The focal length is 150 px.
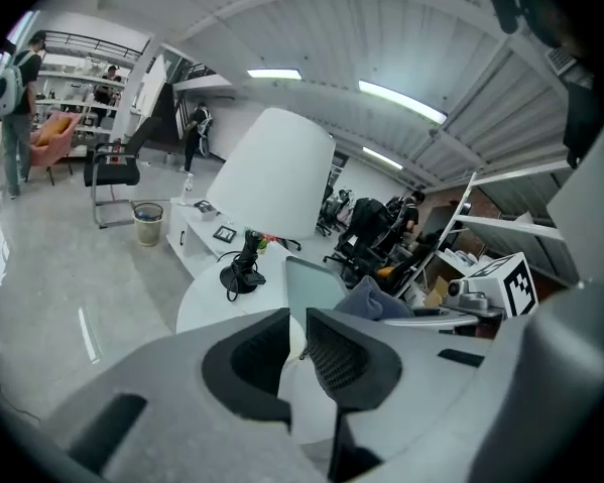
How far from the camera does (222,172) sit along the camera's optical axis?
203mm

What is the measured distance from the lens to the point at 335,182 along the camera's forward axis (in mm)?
4530

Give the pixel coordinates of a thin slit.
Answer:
(291, 326)

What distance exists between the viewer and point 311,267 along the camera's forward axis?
1.928 feet

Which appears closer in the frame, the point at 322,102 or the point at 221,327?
the point at 221,327

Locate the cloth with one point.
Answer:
[370,300]

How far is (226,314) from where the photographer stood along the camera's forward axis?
0.269m

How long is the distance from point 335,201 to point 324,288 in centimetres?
288.8

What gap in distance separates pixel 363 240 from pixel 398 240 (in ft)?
2.113

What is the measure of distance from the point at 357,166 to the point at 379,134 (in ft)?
4.277

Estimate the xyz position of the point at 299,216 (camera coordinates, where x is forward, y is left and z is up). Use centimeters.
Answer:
(21.6, 0.3, 3.6)

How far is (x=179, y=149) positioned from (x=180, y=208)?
3.606m

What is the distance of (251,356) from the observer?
2.72 inches

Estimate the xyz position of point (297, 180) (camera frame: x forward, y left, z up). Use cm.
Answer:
(19.4, 0.5, 8.1)

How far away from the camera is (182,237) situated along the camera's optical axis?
0.890 meters

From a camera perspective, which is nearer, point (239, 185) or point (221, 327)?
point (221, 327)

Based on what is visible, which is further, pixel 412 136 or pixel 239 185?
pixel 412 136

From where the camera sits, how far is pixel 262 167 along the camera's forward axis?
179mm

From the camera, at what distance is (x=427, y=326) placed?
0.333 feet
